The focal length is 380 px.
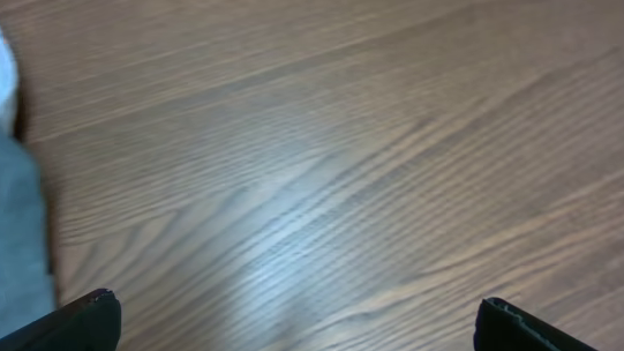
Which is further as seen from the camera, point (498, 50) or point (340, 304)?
point (498, 50)

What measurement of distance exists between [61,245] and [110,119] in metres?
0.103

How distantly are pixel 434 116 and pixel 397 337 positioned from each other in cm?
19.9

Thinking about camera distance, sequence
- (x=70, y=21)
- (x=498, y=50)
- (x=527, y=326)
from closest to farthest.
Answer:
1. (x=527, y=326)
2. (x=70, y=21)
3. (x=498, y=50)

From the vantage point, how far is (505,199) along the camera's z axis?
0.344 meters

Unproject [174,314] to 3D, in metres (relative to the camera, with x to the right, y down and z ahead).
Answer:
(-0.098, 0.099, 0.263)

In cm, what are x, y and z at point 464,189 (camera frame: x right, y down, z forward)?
(13.6, 1.3, 33.8)

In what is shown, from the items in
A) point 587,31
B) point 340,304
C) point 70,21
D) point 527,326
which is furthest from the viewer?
point 587,31

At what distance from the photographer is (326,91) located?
1.121ft

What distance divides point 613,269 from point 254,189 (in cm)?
33.0

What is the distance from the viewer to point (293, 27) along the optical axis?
1.167 ft

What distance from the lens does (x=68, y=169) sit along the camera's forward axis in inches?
10.94

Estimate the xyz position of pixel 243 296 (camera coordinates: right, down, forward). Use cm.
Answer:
(-5.1, 9.0, 27.6)

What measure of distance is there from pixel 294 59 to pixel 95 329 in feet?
0.983

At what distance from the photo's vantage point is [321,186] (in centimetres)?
31.3

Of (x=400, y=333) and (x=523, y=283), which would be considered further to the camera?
(x=523, y=283)

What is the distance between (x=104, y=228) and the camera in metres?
0.271

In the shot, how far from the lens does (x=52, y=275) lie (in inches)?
10.03

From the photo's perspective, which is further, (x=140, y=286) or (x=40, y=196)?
(x=140, y=286)

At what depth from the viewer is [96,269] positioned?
261mm

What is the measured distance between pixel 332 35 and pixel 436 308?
0.857 ft

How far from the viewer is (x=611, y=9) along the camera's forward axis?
44.7 centimetres

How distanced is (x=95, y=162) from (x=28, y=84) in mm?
87
